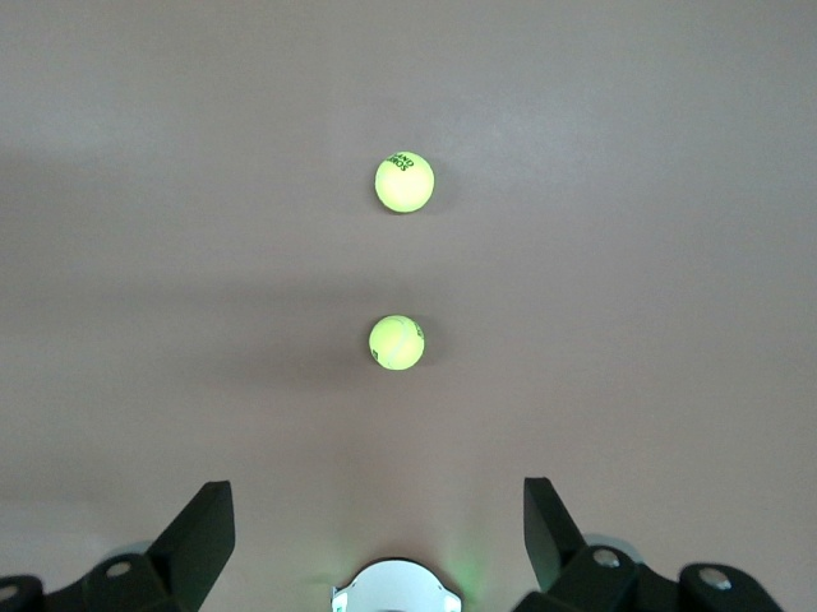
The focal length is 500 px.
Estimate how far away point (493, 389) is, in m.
0.66
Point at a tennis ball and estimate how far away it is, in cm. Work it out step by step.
Pixel: (396, 338)
Edge pixels: (369, 342), (424, 342)
Size in the image = 424 - 369 = 55 px
Physical size ≈ 6.7 cm
Distance = focal length * physical size / size in the image = 500 * 6.7 / 55 = 60.9 cm
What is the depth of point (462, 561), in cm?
71.7
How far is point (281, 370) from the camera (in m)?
0.66
